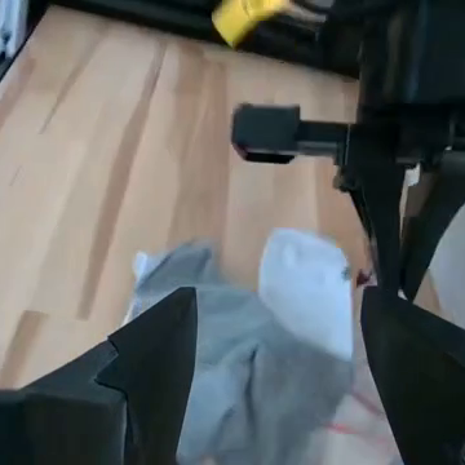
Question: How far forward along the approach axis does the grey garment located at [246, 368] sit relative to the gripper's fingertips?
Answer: 11.0 centimeters

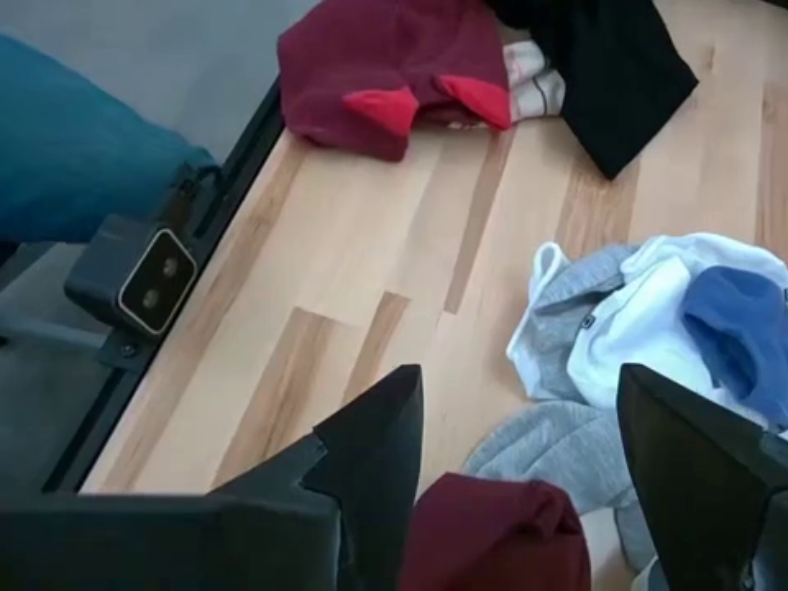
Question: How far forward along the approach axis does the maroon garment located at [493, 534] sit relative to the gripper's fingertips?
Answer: 6.5 centimeters

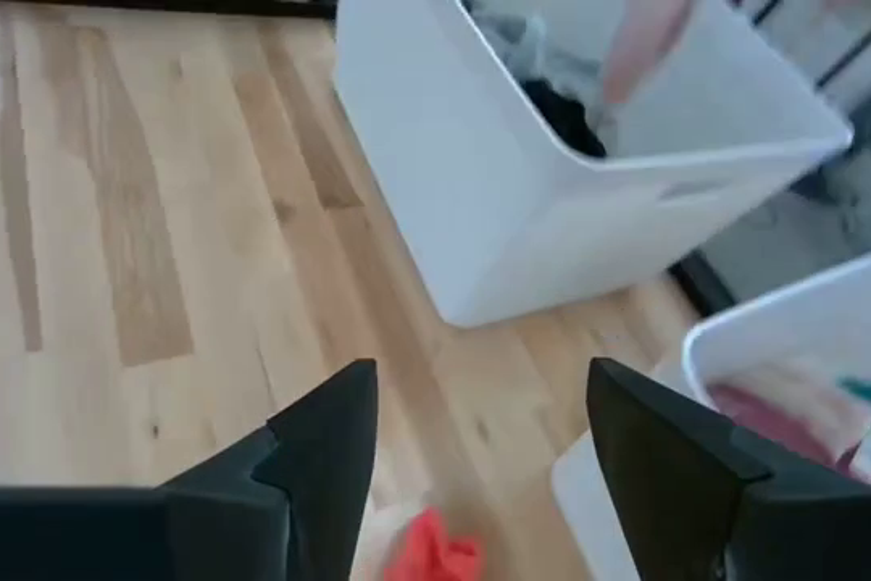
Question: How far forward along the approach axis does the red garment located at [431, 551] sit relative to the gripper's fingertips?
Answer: 15.0 centimeters

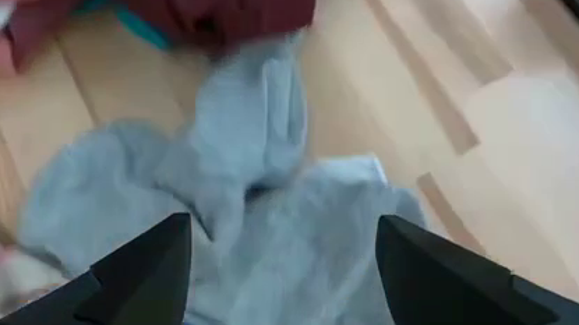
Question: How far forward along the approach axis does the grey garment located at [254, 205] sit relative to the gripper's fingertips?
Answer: 8.8 centimeters

